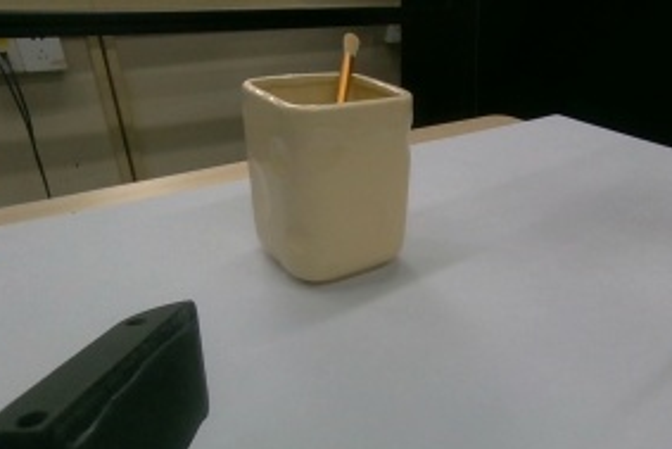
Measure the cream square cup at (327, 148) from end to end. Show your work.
Physical size: about 13.6 cm
Edge pixels: (327, 74), (327, 279)
Apparent size = 279 - 74 = 205 px
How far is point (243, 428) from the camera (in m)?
0.225
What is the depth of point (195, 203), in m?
0.420
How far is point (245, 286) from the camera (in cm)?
32.0
